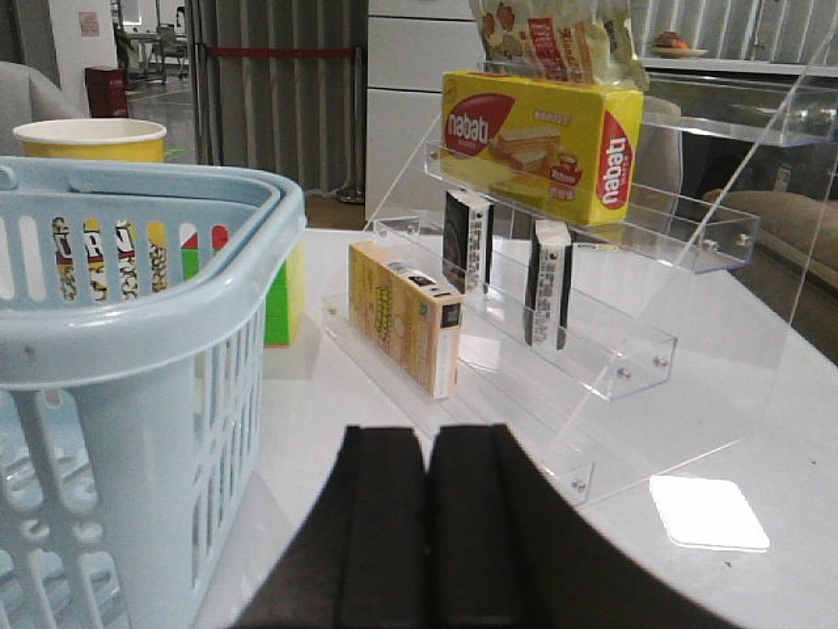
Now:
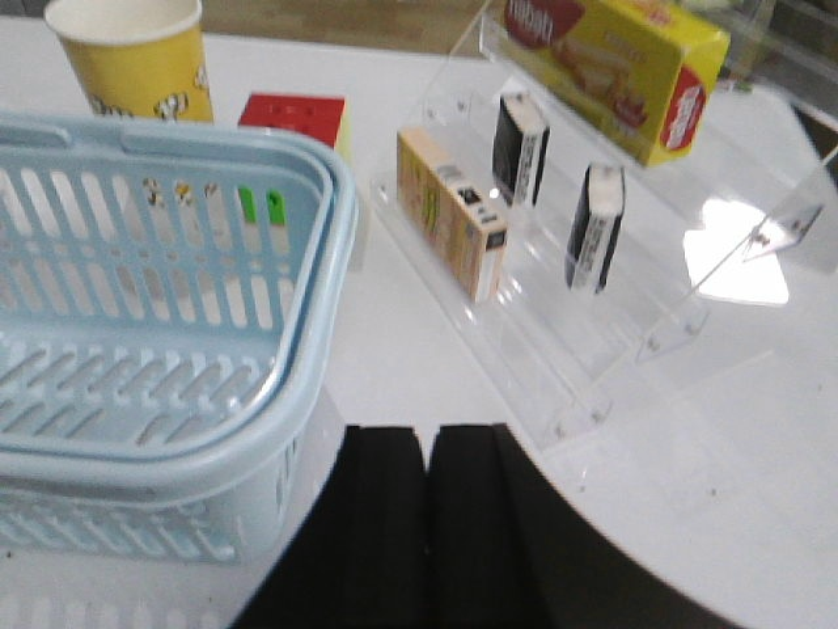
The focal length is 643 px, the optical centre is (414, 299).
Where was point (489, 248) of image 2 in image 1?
[444, 326]
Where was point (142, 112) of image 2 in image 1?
hidden
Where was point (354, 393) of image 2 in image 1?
[299, 479]
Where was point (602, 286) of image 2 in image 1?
[563, 339]
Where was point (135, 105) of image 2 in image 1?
hidden
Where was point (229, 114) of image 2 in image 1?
hidden
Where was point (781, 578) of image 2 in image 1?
out of view
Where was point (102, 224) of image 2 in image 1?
[32, 283]
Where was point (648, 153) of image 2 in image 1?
[588, 210]
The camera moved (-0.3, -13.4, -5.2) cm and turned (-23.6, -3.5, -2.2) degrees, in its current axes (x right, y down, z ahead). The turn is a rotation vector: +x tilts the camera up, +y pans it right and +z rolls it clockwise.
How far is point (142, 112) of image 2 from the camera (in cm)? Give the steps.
Same point in image 1: hidden, so can't triangulate
Depth by eye ≈ 52.4 cm
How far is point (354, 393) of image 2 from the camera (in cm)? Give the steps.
Same point in image 1: (299, 479)
Lens distortion: small
Corrected for the turn = (299, 479) rotated by (23.6, 3.5, 2.2) degrees = (341, 205)
Shift in y = 205 - 393 = -188 px
Pixels from centre = 205 - 299 = -94 px
Depth = (focal length * move down - pixels from centre * move ahead) / shift = (643 * (-13.4) - (-94) * (-5.2)) / (-188) = (-8616.2 - 488.8) / (-188) = -9105 / (-188) = 48.4 cm
